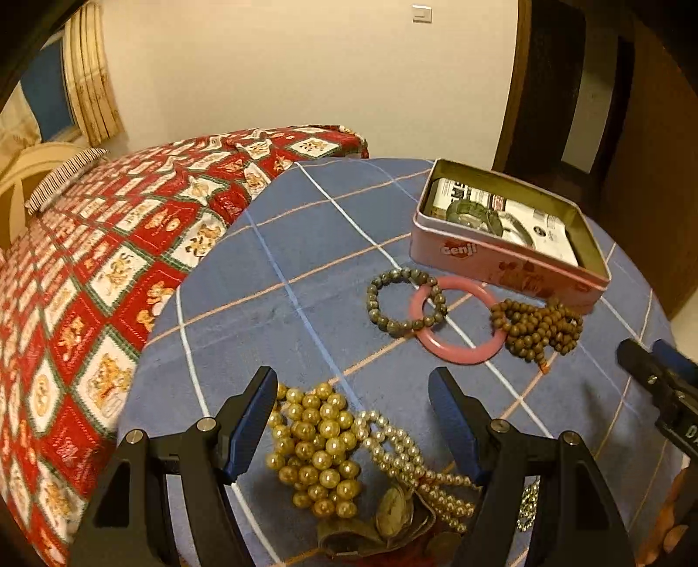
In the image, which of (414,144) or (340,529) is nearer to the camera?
(340,529)

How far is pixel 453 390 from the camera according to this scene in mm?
93

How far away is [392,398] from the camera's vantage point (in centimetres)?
15.7

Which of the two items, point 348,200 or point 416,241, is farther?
point 348,200

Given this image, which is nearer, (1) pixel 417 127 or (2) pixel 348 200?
(2) pixel 348 200

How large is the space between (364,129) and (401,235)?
1284mm

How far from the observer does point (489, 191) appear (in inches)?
11.26

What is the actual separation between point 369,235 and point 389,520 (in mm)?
227

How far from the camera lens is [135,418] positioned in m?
0.129

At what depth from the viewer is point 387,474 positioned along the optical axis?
0.125 metres

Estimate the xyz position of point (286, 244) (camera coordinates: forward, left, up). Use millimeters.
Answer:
(238, 60, 52)

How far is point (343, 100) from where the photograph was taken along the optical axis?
3.626 feet

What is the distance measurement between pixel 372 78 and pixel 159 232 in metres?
1.269

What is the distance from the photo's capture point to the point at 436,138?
3.724 ft

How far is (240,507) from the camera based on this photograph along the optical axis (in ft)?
0.344

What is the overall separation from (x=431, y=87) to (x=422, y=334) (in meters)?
1.313

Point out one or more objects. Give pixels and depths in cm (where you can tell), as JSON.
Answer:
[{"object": "pearl strand", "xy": [402, 445]}, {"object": "round table", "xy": [284, 244], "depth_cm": 23.7}, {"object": "red patterned cover", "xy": [87, 284]}]

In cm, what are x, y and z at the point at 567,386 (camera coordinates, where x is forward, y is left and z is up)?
(14.8, -16.5, -6.5)
